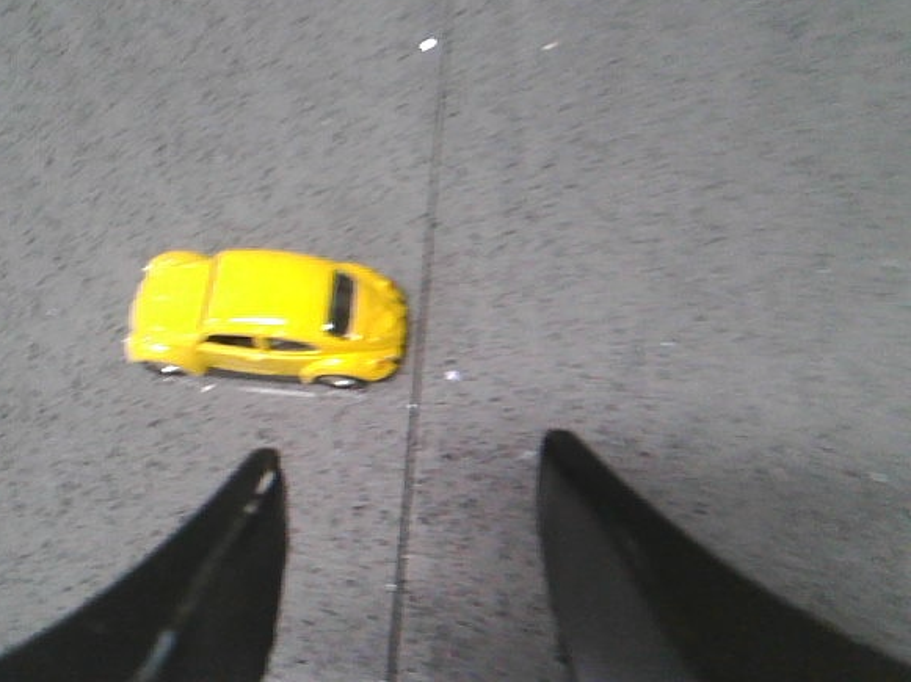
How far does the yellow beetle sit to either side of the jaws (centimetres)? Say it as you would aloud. Four centimetres left
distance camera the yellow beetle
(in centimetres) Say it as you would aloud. Twenty-eight centimetres
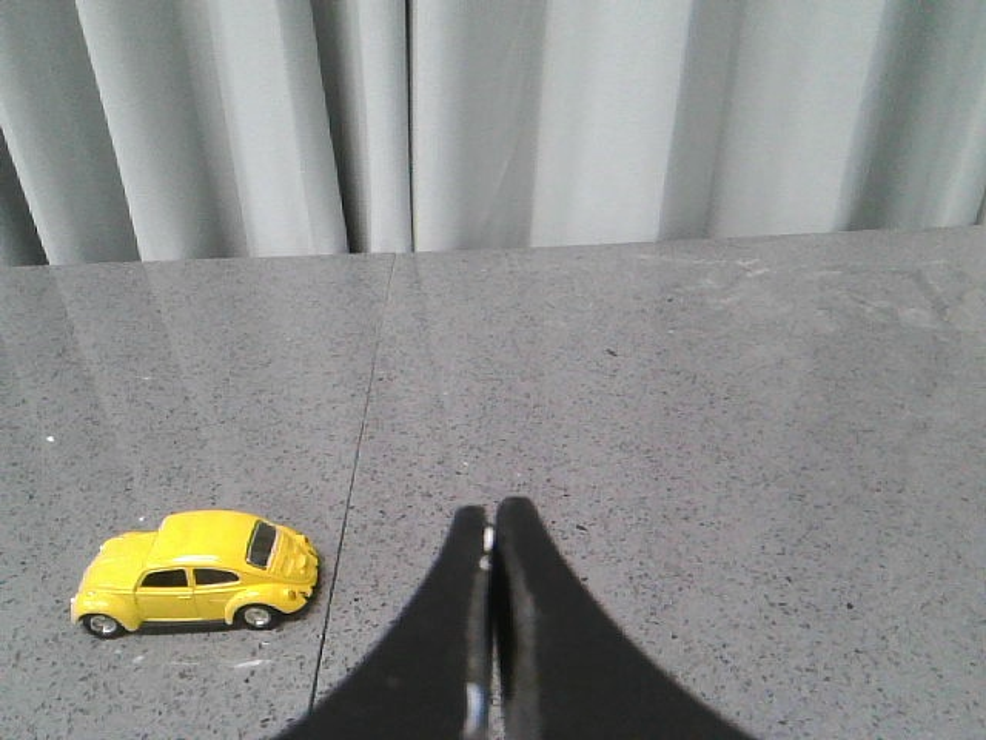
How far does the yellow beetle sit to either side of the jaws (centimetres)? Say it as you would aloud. Twelve centimetres left
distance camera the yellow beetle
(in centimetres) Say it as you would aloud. Thirty-three centimetres
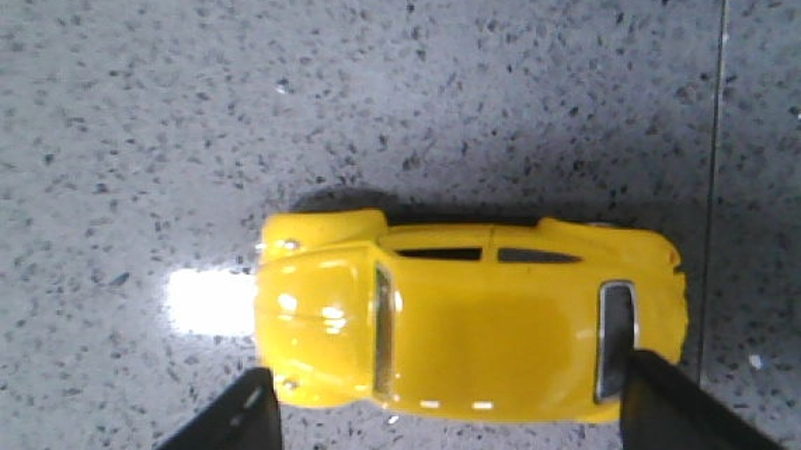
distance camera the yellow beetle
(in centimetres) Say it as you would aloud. Fifteen centimetres
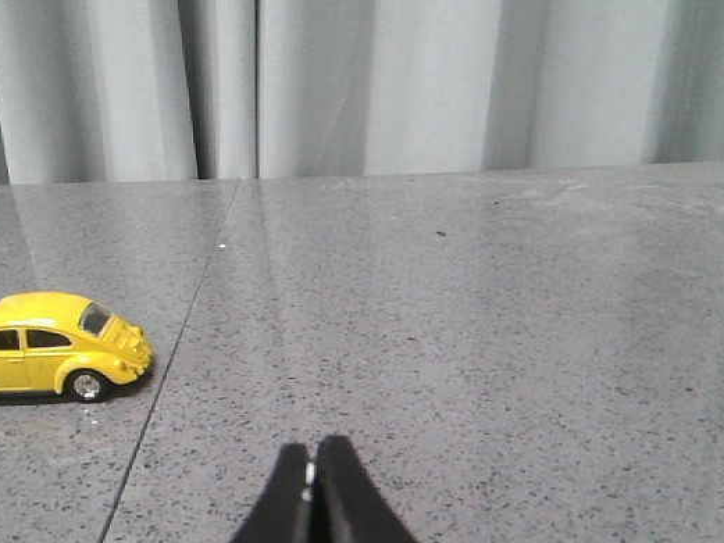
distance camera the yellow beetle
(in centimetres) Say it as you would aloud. Thirty centimetres
